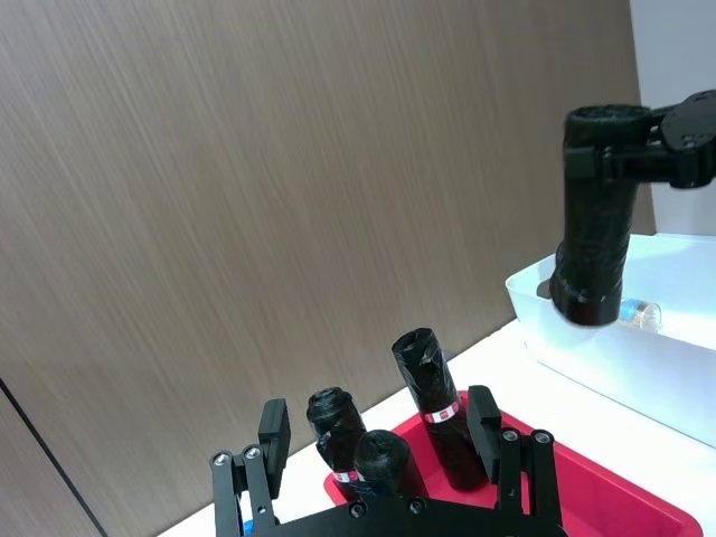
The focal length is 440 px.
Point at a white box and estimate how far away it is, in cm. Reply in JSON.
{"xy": [660, 374], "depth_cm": 40.3}
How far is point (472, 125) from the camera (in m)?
0.63
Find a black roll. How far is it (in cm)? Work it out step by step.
Location: (416, 349)
Edge pixels: (409, 332), (472, 488)
Apparent size = √((472 − 409)² + (488 − 332)²) = 168 px
Actual size ≈ 16.3 cm
Distance from the camera = focal length × actual size / apparent size = 440 × 16.3 / 168 = 42.7 cm
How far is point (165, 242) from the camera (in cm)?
47.8
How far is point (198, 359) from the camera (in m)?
0.51
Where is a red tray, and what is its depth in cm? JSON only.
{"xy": [602, 506], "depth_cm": 33.5}
